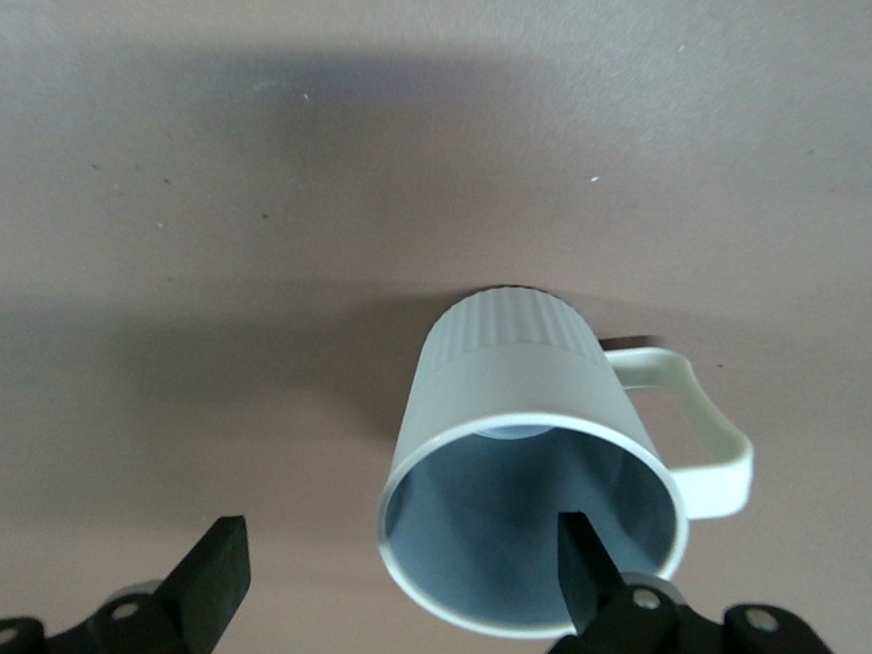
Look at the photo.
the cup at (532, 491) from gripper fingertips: 6.4 centimeters
